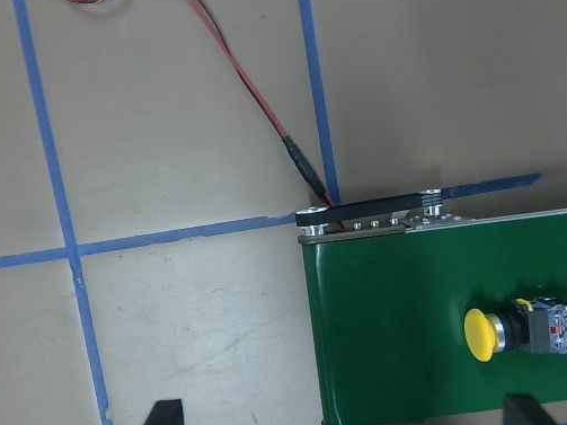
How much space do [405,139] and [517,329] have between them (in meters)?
0.187

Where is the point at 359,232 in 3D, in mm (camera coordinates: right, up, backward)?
(58, -16, -398)

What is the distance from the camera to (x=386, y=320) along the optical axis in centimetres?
40.4

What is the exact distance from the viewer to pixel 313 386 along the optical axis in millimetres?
490

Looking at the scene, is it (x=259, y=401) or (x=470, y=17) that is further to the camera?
(x=259, y=401)

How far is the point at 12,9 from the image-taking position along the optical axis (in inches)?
18.12

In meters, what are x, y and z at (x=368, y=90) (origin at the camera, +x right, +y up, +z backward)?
(0.076, 0.109, -0.464)

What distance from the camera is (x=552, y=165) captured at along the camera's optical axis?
0.468m

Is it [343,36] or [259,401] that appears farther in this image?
[259,401]

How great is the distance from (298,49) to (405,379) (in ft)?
0.963

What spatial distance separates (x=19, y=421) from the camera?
496 mm

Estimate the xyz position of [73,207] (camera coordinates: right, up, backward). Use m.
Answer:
(-0.189, 0.004, -0.477)

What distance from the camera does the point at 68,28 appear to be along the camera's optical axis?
461 mm

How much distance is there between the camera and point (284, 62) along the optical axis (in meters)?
0.463

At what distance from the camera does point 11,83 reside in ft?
1.531

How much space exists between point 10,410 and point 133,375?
12.1 centimetres

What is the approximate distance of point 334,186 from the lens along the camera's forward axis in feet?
1.551

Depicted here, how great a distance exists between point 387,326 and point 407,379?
4.6 cm

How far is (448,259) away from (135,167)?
28.1 cm

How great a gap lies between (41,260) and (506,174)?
1.416 ft
